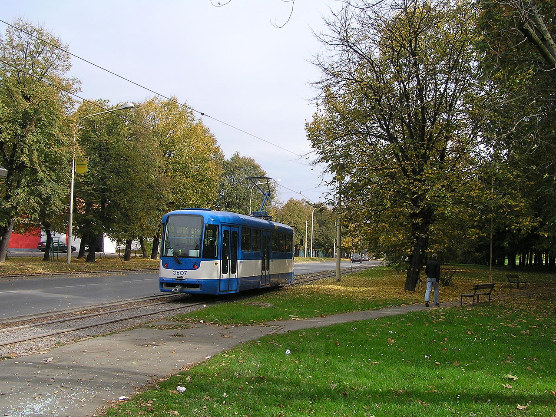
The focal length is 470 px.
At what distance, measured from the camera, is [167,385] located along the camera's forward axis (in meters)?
5.91

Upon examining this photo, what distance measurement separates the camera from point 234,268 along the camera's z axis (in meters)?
17.0

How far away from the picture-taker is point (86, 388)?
5.73 metres

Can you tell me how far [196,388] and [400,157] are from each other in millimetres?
17162

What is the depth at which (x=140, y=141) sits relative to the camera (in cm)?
3891

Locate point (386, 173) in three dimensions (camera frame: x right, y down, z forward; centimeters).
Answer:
(450, -143, 1962)

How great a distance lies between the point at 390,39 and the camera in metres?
19.1

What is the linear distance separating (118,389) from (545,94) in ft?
43.3

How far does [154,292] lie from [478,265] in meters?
53.9

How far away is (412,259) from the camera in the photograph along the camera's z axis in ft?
75.1

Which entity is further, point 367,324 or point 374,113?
point 374,113

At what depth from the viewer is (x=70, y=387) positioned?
5773mm

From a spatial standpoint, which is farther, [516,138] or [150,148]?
[150,148]

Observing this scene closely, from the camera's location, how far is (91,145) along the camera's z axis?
120 ft

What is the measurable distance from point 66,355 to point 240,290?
407 inches

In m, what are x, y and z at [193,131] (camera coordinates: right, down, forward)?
(-8.75, -7.94, 48.94)

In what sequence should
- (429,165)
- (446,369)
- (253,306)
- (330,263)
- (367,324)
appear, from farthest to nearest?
(330,263) → (429,165) → (253,306) → (367,324) → (446,369)

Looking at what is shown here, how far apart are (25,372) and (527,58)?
1255cm

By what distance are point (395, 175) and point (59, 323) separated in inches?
565

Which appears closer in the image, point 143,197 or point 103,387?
point 103,387

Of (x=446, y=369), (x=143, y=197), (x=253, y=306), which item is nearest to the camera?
(x=446, y=369)

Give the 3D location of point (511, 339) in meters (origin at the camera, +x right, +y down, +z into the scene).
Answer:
(4.58, 2.58, 9.28)

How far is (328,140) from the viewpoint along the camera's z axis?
21.3 meters
